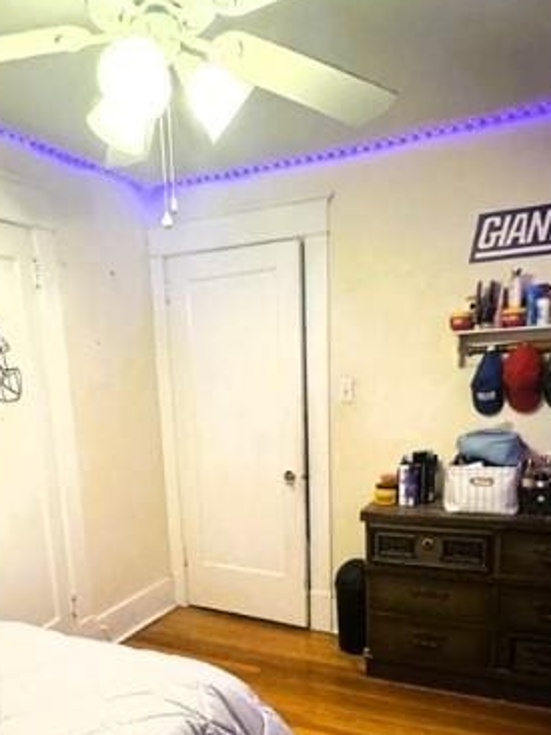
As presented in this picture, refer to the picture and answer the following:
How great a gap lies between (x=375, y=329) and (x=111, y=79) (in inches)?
79.1

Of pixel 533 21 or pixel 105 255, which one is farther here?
pixel 105 255

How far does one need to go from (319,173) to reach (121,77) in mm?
2018

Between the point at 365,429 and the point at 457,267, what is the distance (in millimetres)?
845

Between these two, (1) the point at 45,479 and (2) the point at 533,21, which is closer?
(2) the point at 533,21

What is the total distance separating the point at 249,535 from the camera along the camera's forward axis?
3.45m

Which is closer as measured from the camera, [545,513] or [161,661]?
[161,661]

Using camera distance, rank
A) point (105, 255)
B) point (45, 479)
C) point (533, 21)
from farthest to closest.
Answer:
point (105, 255), point (45, 479), point (533, 21)

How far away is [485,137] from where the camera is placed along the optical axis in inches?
120

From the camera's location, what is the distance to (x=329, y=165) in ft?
10.9

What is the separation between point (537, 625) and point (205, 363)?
2.13m

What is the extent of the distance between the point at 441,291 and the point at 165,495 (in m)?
1.89

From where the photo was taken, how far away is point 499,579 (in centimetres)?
252

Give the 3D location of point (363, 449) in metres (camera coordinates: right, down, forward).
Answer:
(0.45, 0.45, 3.22)

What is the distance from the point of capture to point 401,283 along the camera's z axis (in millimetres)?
3180

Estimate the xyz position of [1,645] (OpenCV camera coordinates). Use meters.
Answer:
(-0.75, 0.76, 1.50)

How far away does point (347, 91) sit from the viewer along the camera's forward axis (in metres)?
1.63

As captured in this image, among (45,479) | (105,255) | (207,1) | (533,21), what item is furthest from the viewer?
(105,255)

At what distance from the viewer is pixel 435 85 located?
2635 mm

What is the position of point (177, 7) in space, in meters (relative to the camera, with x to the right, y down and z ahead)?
(-0.21, -0.70, 1.46)

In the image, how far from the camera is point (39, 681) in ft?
4.30

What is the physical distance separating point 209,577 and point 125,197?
2178 millimetres

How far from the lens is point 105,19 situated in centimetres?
144
